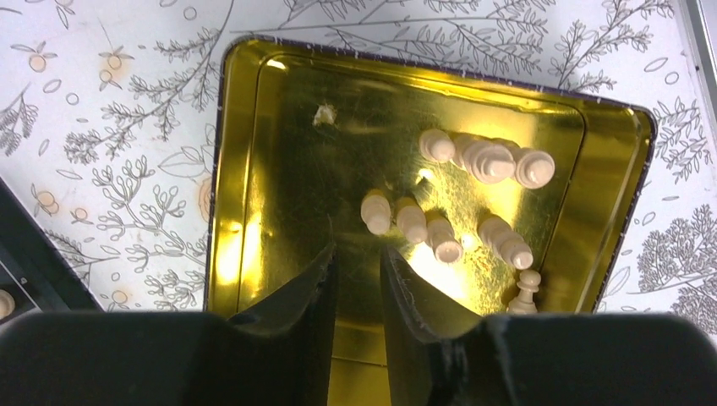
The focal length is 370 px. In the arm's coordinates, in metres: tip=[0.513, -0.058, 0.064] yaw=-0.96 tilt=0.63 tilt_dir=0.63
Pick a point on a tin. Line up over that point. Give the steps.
Tin: at (222, 169)
Going straight down, the gripper lands at: (362, 217)
Gap right in the picture: about -0.055 m
Gap up in the picture: about 0.033 m
Picture right, in the arm's axes = (cos(yaw), sin(yaw)) = (cos(-0.96), sin(-0.96)) = (0.574, -0.819)
Picture up, in the arm's axes = (-sin(yaw), cos(yaw)) = (0.819, 0.574)
Move = gap right * picture right + gap up * picture up = -0.055 * (0.574, -0.819) + 0.033 * (0.819, 0.574) = (-0.005, 0.064) m
Target = tip + move = (0.513, -0.058) + (-0.005, 0.064) = (0.508, 0.006) m
Length of the move = sqrt((-0.005)^2 + 0.064^2) = 0.064 m
Lined up already (within 0.02 m)? 0.064 >= 0.02, so no
